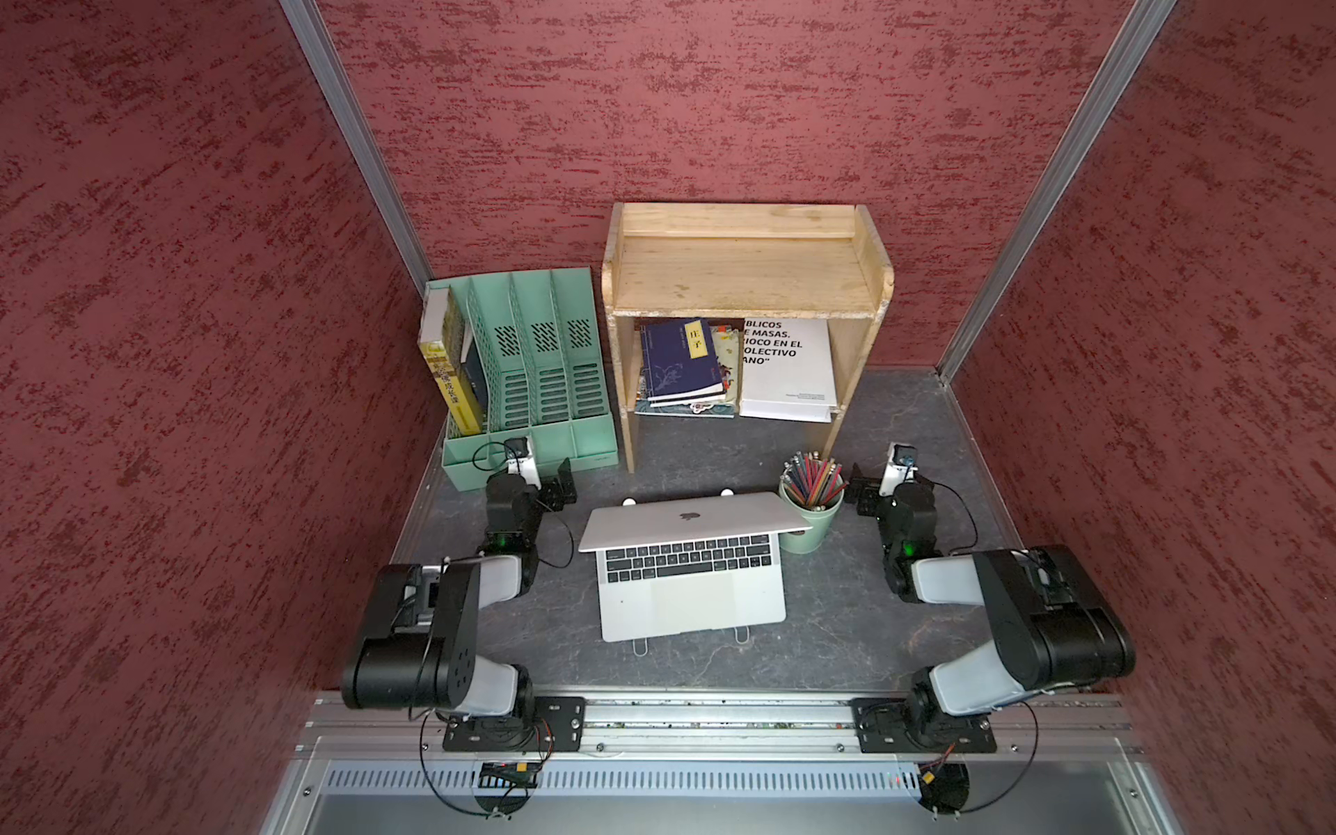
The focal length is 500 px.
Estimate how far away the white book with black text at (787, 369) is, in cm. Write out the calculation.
Edges: (740, 367), (834, 371)
Actual size ≈ 16.2 cm
Size in the image = √((834 - 740)² + (371 - 367)²) = 94 px
Distance from the camera = focal length × actual size / size in the image = 500 × 16.2 / 94 = 86.2 cm
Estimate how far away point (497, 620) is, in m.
0.856
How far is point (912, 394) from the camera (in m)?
1.183
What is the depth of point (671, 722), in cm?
77.0
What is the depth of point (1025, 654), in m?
0.463
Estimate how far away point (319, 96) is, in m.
0.781
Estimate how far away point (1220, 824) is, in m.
0.636
